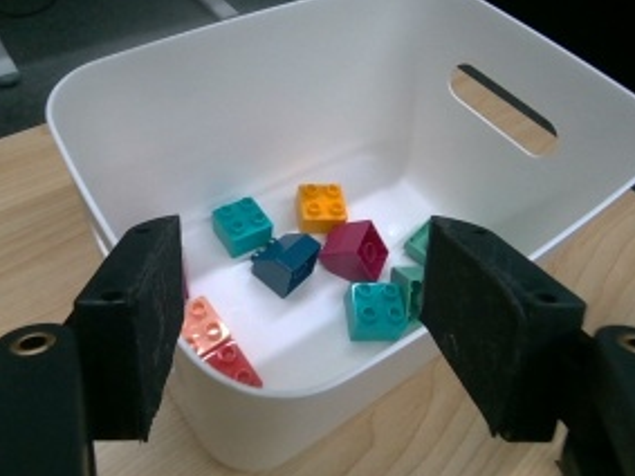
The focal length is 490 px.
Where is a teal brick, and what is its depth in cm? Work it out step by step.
Position in the image: (243, 227)
Opposite edges: (218, 238), (266, 214)
Apparent span = √((266 - 218)² + (238 - 214)²) = 54 px
True span ≈ 3.7 cm
Depth = focal length · true span / apparent span = 490 · 3.7 / 54 = 33.6 cm
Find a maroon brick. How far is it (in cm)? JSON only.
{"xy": [355, 252], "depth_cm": 31.3}
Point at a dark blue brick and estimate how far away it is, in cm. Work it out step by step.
Position in the image: (286, 263)
Opposite edges: (264, 281), (310, 235)
Apparent span = √((310 - 264)² + (281 - 235)²) = 65 px
True span ≈ 4.2 cm
Depth = focal length · true span / apparent span = 490 · 4.2 / 65 = 31.7 cm
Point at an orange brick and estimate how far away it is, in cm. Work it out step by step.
Position in the image: (321, 205)
Opposite edges: (321, 182), (321, 234)
Apparent span = 234 - 182 = 52 px
True span ≈ 3.8 cm
Depth = focal length · true span / apparent span = 490 · 3.8 / 52 = 35.8 cm
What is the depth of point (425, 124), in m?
0.36
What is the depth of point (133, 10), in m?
1.71
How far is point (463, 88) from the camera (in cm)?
48.1
